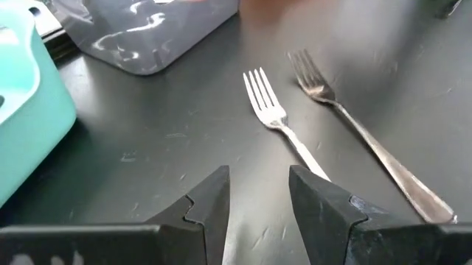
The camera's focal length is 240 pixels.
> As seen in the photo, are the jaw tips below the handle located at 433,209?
No.
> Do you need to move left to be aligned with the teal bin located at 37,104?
yes
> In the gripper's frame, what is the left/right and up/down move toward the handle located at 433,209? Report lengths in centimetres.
You'd move 10.7 centimetres right and 3.5 centimetres down.
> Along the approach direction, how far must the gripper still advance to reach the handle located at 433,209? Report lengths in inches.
0.9 inches from the fingertips.
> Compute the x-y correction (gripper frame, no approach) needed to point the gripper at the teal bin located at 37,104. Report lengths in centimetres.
You'd move 13.7 centimetres left and 2.3 centimetres up.
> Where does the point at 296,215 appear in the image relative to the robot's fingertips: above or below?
The point at 296,215 appears below the robot's fingertips in the image.
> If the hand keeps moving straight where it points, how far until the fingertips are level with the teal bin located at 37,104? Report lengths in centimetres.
Around 4.9 centimetres to go.
